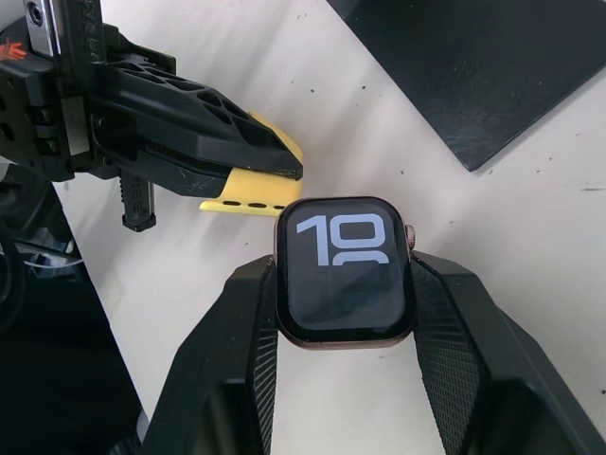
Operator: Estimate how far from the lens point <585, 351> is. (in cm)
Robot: About 9.7cm.
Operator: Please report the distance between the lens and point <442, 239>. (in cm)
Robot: Approximately 12.8cm.
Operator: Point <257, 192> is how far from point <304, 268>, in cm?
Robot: Somewhere around 3.7cm.
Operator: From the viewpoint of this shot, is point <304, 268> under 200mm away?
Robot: yes
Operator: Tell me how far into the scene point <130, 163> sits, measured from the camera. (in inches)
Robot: Point <130, 163> sits about 4.9in away.
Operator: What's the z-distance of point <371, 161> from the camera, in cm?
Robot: Approximately 15.2cm.
